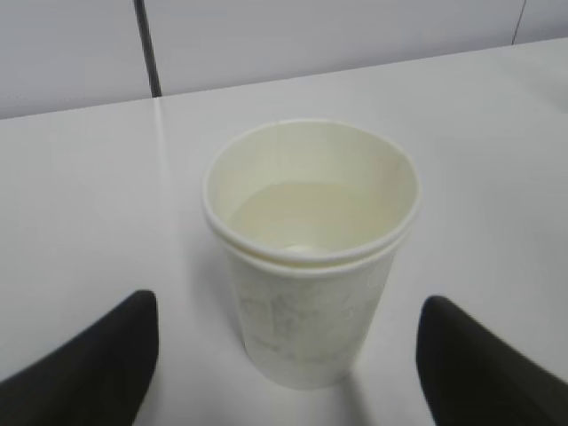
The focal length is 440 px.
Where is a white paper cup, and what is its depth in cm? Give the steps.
Position in the image: (311, 200)
Endpoints: (246, 350), (340, 123)
Size in pixels = √((340 − 246)² + (350 − 123)²) = 246 px
Actual size ≈ 9.6 cm
Distance from the camera = focal length × actual size / size in pixels = 440 × 9.6 / 246 = 17.2 cm
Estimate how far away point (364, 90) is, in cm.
38.0
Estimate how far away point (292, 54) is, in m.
0.402
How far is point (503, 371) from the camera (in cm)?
7.8
